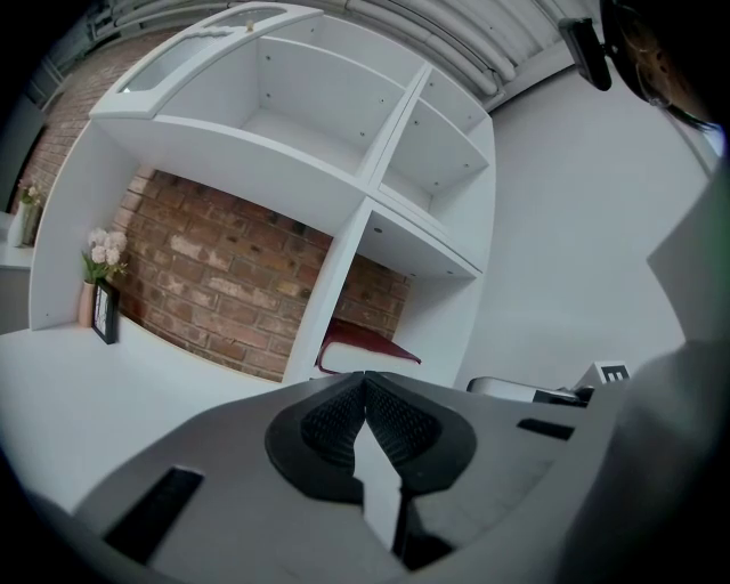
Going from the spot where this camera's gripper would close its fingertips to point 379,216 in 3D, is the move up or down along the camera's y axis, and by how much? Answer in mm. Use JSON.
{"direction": "up", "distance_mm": 159}

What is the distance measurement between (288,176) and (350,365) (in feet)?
0.96

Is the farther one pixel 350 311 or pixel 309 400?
pixel 350 311

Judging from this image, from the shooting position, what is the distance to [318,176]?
0.21 metres

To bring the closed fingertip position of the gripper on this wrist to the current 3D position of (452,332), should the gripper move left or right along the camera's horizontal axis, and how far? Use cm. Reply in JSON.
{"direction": "right", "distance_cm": 17.5}

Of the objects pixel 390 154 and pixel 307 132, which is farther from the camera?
pixel 307 132

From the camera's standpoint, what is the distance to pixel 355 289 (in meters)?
0.55

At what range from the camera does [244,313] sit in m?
0.43

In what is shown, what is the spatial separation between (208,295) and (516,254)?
103.4 centimetres

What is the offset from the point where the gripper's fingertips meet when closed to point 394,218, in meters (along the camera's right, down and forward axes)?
(0.036, -0.156, 0.128)

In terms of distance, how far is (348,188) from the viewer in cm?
22.2

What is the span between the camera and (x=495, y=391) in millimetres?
121

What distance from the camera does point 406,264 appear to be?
396 millimetres

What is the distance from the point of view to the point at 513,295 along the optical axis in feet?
1.62

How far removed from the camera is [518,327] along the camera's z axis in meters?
0.45

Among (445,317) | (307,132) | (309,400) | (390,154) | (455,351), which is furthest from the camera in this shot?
(307,132)

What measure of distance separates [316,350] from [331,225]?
0.900ft

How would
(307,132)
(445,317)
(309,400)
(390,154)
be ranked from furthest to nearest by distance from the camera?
(307,132) > (445,317) > (390,154) > (309,400)

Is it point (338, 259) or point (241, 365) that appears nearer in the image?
point (338, 259)

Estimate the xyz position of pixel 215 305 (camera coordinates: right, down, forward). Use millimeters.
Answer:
(-416, 45, 396)

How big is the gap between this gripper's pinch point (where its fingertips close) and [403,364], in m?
0.15

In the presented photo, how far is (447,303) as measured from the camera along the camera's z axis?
363 millimetres

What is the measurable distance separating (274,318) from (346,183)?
1.343 ft

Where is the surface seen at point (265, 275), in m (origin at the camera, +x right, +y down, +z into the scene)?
(-0.276, -0.039, 0.446)

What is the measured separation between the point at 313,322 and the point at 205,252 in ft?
1.40

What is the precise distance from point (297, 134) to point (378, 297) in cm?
57.6

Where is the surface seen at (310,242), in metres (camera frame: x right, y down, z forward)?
(-0.156, -0.139, 0.491)
